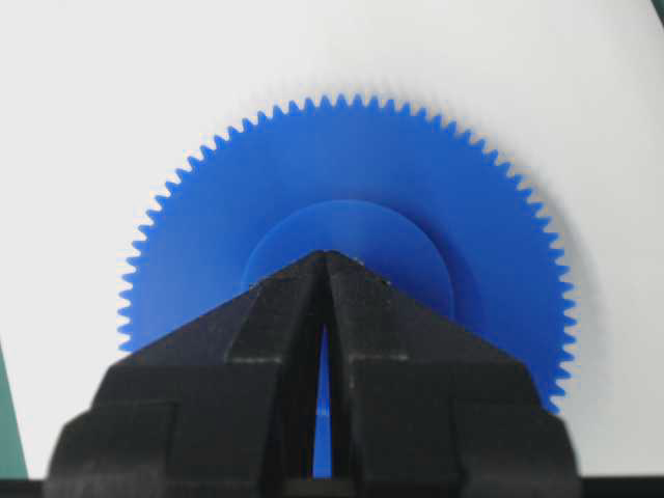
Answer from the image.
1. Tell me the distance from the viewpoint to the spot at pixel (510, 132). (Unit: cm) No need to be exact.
~15cm.
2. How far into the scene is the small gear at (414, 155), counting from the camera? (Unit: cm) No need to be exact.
~16cm.
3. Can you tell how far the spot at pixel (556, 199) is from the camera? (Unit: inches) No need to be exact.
~6in.
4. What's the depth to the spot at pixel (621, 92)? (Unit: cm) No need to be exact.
~15cm.
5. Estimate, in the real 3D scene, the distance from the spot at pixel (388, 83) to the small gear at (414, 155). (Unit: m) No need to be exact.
~0.02m.
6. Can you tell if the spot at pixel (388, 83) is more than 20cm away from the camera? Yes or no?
No.
